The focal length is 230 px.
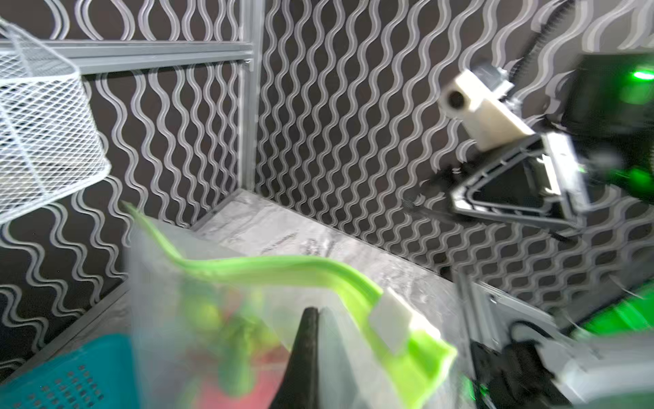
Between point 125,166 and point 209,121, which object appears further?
point 209,121

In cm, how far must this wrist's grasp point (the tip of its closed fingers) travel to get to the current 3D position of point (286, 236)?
59.6

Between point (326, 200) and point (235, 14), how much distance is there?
508mm

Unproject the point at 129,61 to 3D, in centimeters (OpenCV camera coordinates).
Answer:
(-28.9, -18.5, 34.1)

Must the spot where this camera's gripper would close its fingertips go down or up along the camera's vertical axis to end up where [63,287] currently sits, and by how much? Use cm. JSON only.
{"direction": "down", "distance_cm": 10.1}

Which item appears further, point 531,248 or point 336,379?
point 531,248

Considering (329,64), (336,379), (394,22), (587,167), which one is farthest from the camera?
(329,64)

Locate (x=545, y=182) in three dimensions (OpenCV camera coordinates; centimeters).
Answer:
(16.1, -0.7, 16.5)

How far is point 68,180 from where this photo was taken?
0.770ft

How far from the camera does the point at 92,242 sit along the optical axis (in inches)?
16.37

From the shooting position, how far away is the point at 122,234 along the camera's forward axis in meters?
0.461

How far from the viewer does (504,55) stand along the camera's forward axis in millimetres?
443

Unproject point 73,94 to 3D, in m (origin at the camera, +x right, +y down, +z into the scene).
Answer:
(-0.240, -0.089, 0.220)

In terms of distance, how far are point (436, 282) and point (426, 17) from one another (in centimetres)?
63.1

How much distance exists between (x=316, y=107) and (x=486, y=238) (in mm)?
563

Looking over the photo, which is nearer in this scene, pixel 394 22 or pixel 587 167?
pixel 587 167

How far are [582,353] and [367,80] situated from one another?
1.972 feet

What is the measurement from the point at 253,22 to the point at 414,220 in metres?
0.646

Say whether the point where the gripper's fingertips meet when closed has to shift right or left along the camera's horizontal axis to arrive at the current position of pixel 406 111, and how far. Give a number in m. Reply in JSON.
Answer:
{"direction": "right", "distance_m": 0.201}

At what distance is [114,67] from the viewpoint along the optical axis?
328mm

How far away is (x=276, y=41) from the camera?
22.94 inches

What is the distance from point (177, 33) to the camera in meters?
0.415

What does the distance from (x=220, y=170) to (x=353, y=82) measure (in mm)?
443

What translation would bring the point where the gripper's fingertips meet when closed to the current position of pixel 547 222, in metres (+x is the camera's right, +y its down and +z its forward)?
(0.159, -0.031, 0.066)

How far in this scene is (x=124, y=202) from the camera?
44.8 cm

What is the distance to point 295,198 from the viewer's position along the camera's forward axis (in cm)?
78.4

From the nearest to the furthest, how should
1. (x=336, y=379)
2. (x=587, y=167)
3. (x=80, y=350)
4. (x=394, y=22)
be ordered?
1. (x=336, y=379)
2. (x=587, y=167)
3. (x=80, y=350)
4. (x=394, y=22)
